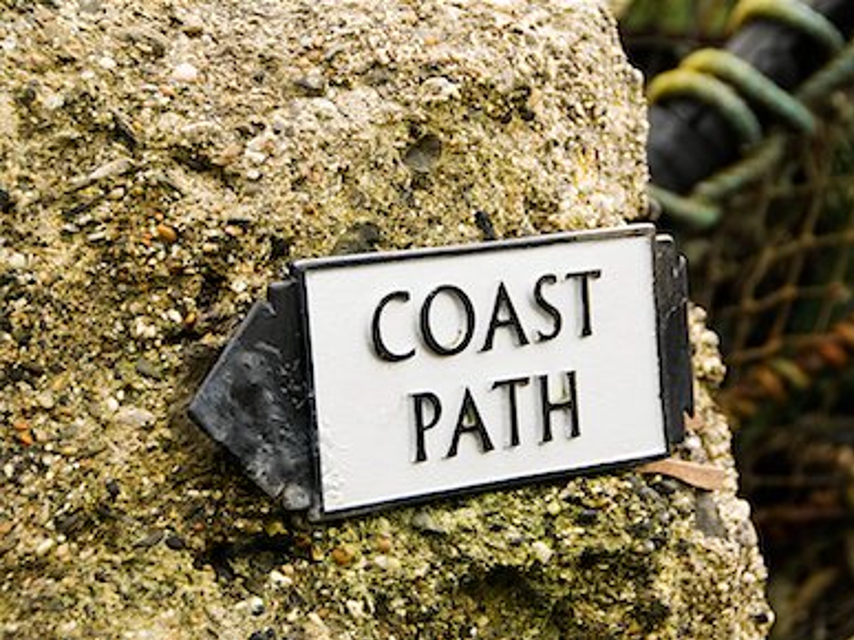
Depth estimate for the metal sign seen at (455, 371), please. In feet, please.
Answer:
4.7 feet.
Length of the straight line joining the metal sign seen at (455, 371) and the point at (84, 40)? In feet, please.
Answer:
0.9 feet.
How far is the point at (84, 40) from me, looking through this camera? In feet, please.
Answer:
4.6 feet.
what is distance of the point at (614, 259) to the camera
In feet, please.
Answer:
4.9 feet.
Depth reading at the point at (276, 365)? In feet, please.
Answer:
4.6 feet.
